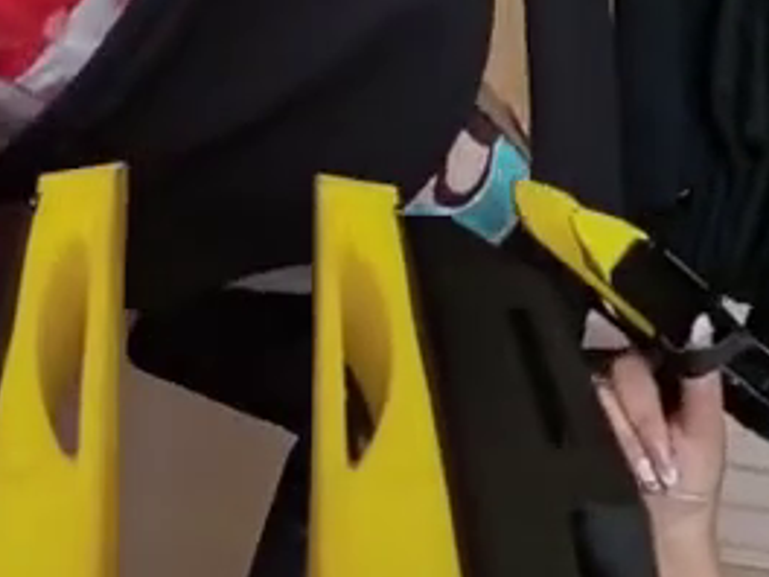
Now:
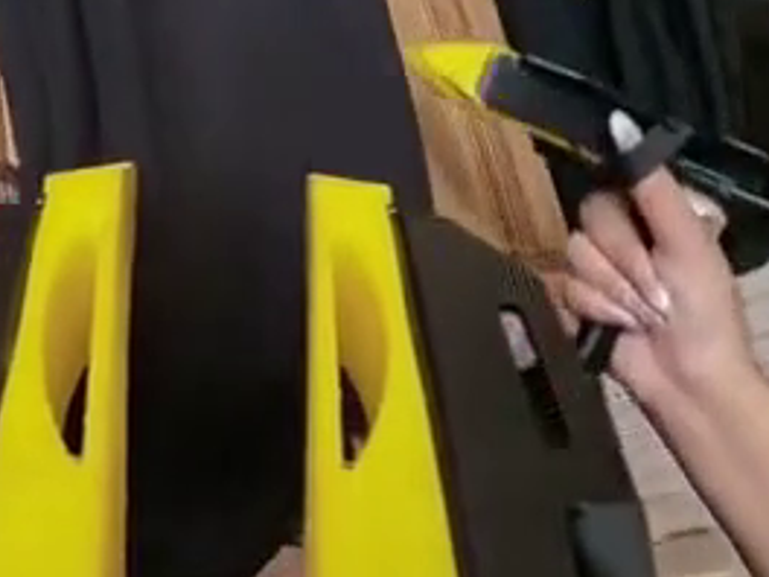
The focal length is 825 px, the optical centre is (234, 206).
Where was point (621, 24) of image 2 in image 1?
[724, 32]
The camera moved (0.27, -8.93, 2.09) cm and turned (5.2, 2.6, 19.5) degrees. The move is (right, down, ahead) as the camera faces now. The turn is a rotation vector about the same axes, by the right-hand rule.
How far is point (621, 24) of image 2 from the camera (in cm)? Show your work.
Match in image 1: (724, 32)
Lens distortion: too large to triangulate
Depth: about 83.1 cm
